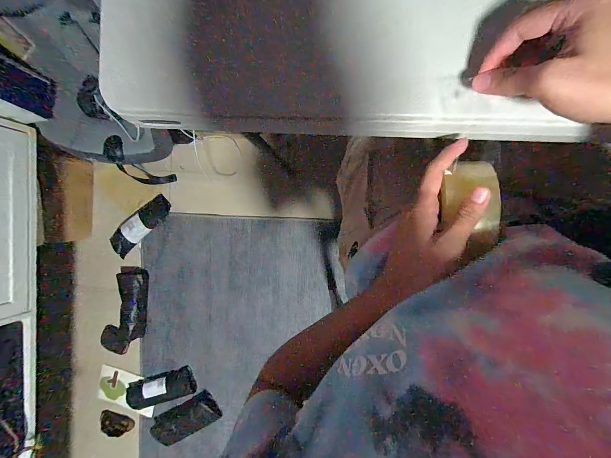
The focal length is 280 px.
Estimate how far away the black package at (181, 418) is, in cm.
110.2
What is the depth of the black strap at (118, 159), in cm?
103.7
